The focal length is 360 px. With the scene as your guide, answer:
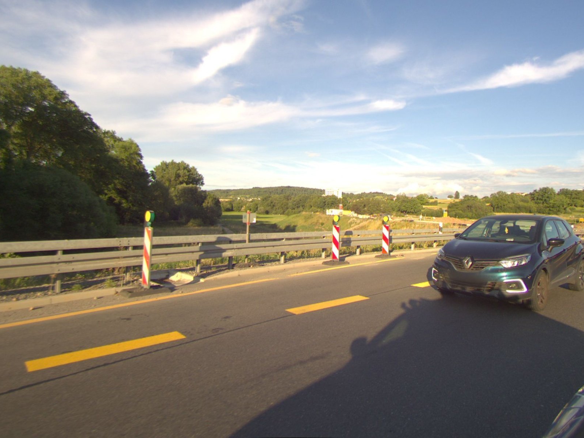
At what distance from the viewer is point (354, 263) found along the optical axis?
1123 centimetres

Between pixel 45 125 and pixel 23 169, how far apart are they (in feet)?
71.8

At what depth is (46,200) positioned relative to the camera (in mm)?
51208

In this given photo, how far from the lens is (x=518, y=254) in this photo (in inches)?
229

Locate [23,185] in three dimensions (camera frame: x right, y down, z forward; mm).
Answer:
(-36350, -4387, 49617)

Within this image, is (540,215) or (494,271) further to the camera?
(540,215)

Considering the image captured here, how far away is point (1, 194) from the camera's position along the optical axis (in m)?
50.8

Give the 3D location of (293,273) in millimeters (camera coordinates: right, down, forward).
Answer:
(57, 1322, 9117)

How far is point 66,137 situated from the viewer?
80139 millimetres

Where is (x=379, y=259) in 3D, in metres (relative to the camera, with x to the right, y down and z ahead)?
(2.98, 1.33, 12.27)

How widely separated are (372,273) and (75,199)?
2228 inches

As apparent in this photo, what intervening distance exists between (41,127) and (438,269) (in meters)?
83.7

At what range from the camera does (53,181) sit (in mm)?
51784

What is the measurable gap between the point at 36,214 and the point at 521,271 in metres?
61.9

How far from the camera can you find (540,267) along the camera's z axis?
19.0ft

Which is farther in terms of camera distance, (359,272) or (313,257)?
(313,257)

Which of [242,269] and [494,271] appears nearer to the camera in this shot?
[494,271]

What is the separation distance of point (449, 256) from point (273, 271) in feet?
14.7

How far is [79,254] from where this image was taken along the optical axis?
6590 millimetres

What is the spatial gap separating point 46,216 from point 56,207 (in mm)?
2936

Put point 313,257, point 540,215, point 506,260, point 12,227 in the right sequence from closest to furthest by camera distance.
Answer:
1. point 506,260
2. point 540,215
3. point 313,257
4. point 12,227

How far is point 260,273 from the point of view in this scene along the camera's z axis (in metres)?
9.15

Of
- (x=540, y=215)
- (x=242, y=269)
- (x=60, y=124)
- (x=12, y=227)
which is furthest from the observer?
(x=60, y=124)
